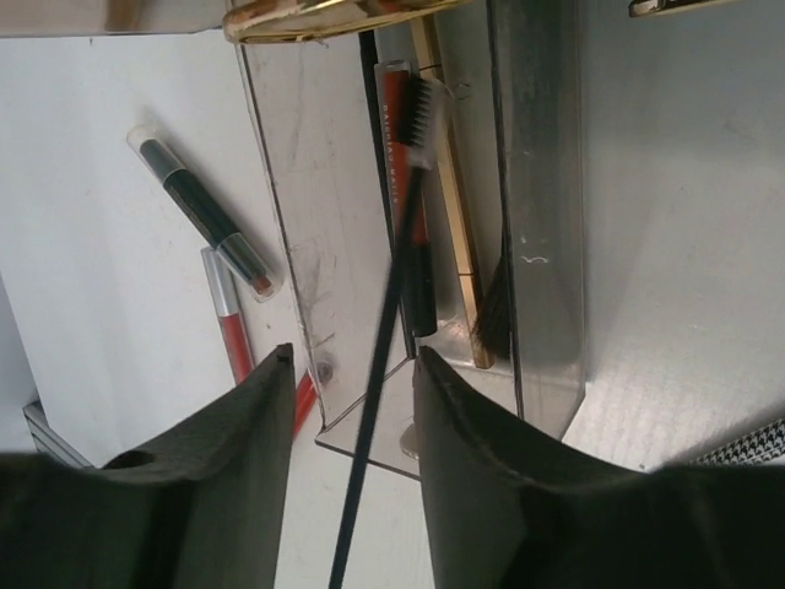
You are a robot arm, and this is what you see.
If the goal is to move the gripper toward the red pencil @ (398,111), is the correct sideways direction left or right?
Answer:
right
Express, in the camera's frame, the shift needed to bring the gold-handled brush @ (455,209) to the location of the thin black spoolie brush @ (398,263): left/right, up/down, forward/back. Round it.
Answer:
left by 2 centimetres, then down by 2 centimetres, then forward by 2 centimetres
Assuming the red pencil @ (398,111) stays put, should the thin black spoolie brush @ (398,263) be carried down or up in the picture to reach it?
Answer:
up
